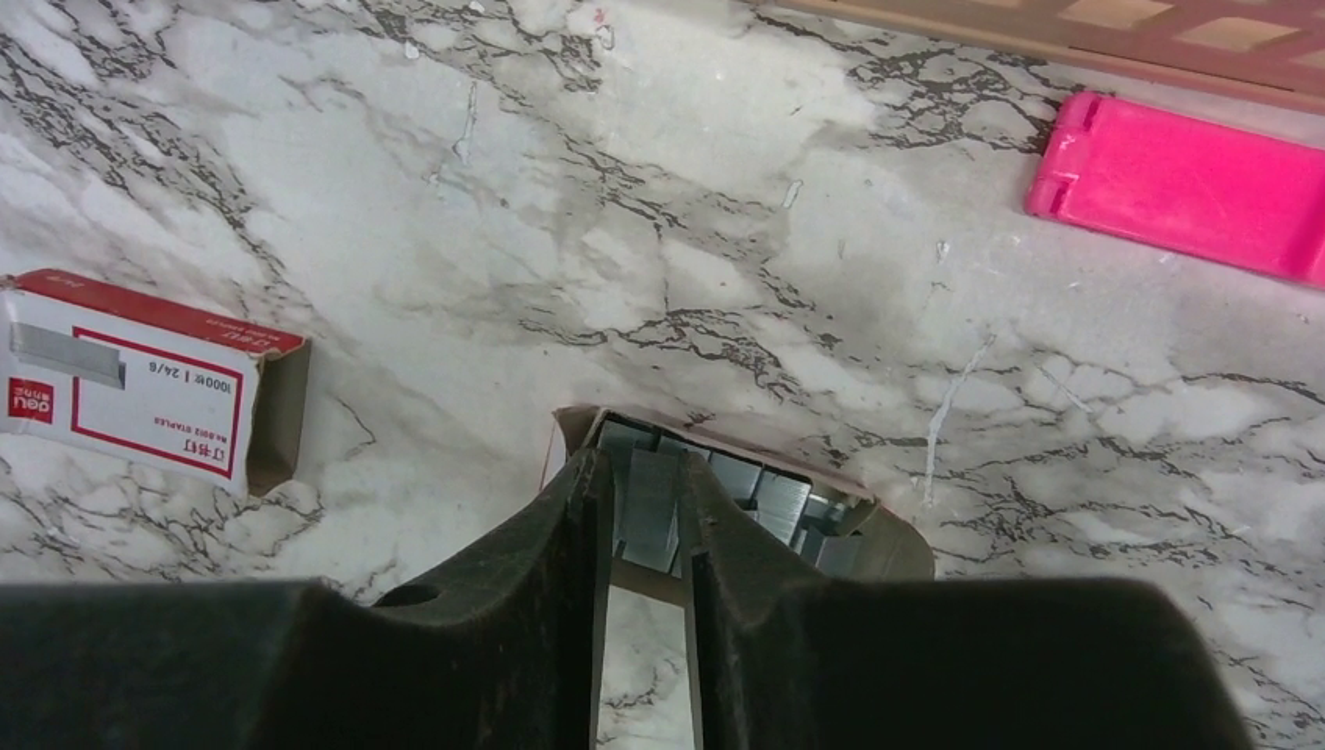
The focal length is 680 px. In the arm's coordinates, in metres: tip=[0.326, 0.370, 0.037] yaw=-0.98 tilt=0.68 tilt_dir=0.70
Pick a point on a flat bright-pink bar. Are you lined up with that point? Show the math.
Flat bright-pink bar: at (1189, 186)
Spot straight below the gripper: (646, 454)
Offset right in the picture ~ 0.112 m
Offset up in the picture ~ 0.058 m
Picture right, in the arm's axes = (cos(yaw), sin(yaw)) = (cos(-0.98), sin(-0.98)) = (0.557, -0.830)
Picture up, in the arm's axes = (-sin(yaw), cos(yaw)) = (0.830, 0.557)
Move = offset right * picture right + offset up * picture up = 0.112 * (0.557, -0.830) + 0.058 * (0.830, 0.557) = (0.111, -0.061) m
Target = tip + move = (0.326, 0.370) + (0.111, -0.061) = (0.437, 0.309) m
Length of the move = sqrt(0.111**2 + (-0.061)**2) = 0.127 m
Lined up (within 0.02 m)? 0.127 >= 0.02, so no
